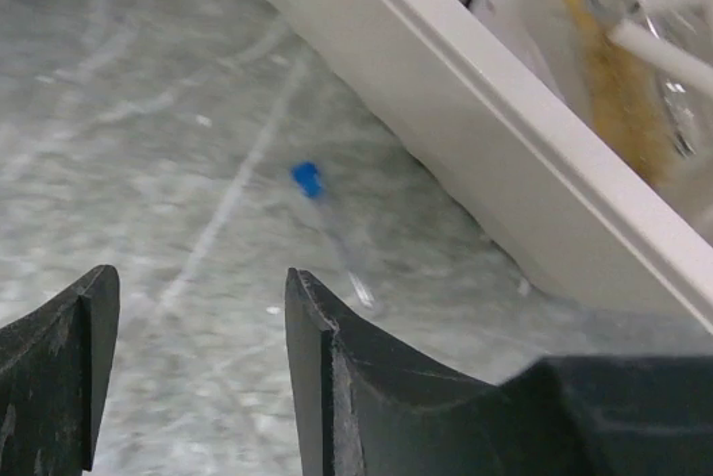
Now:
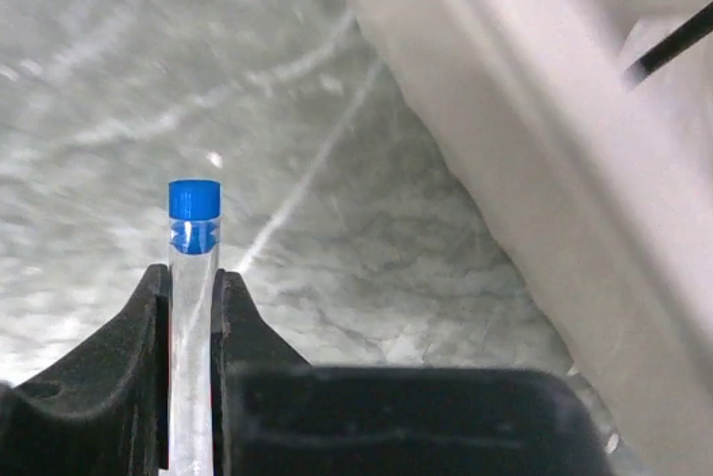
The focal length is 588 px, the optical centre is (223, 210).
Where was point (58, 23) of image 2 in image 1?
[80, 42]
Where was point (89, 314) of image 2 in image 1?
[123, 244]
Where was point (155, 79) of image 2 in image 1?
[154, 71]
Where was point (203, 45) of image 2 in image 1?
[185, 44]
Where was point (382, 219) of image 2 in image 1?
[328, 146]
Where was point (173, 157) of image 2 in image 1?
[172, 122]
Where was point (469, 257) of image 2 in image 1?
[394, 165]
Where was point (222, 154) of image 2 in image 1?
[207, 116]
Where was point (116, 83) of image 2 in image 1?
[126, 77]
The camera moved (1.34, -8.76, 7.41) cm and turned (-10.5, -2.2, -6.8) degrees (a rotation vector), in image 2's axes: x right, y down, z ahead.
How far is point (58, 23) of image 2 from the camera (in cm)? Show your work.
In image 1: (80, 42)
Lens distortion: small
With the camera's turn undone = (80, 42) rotated by (10.5, 2.2, 6.8) degrees = (123, -96)
Parallax in y = -96 - 23 = -119 px
Pixels from centre = -96 - 210 = -306 px
Depth = (focal length * move down - pixels from centre * move ahead) / parallax = (588 * (-8.76) - (-306) * 7.41) / (-119) = (-5150.88 - (-2267.46)) / (-119) = -2883.42 / (-119) = 24.2 cm
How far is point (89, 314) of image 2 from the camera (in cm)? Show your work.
In image 1: (123, 244)
Lens distortion: small
With the camera's turn undone = (123, 244) rotated by (10.5, 2.2, 6.8) degrees = (148, 125)
Parallax in y = 125 - 314 = -189 px
Pixels from centre = 125 - 210 = -85 px
Depth = (focal length * move down - pixels from centre * move ahead) / parallax = (588 * (-8.76) - (-85) * 7.41) / (-189) = (-5150.88 - (-629.85)) / (-189) = -4521.03 / (-189) = 23.9 cm
